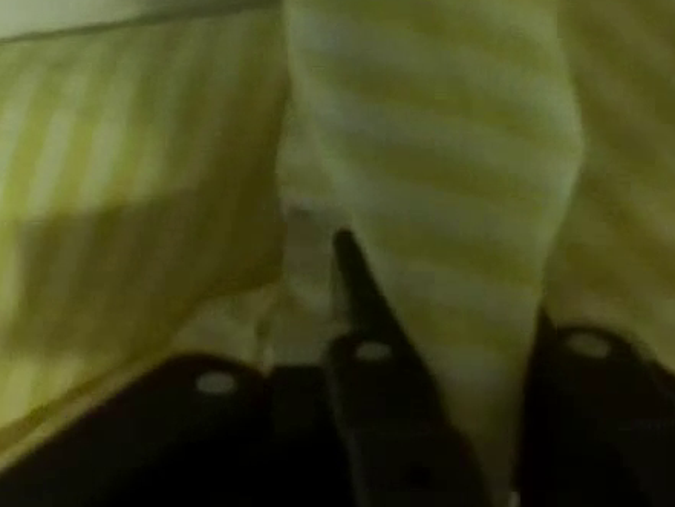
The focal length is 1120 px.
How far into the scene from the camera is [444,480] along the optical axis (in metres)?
0.10

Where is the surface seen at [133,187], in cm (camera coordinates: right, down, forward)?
(-3.1, -1.0, 17.1)

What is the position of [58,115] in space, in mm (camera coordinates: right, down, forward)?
(-43, -21, 168)

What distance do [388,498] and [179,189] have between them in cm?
8.6

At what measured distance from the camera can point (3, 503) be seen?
3.96 inches

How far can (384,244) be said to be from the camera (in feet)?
0.47

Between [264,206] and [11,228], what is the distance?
0.129 ft

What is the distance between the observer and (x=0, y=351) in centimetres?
17.6

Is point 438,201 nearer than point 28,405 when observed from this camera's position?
Yes

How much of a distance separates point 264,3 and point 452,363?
6.8 cm

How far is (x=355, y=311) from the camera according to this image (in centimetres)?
14.1

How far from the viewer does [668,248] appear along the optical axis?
181mm

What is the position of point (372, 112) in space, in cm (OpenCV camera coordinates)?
(0.4, -1.8, 14.4)

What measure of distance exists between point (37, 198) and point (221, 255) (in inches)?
1.19

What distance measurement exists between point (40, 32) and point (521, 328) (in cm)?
8.7

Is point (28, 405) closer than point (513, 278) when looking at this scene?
No

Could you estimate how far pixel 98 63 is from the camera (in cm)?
17.0

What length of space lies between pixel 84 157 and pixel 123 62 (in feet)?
0.05

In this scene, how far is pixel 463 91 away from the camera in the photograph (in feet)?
0.47

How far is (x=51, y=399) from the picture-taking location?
7.14 inches
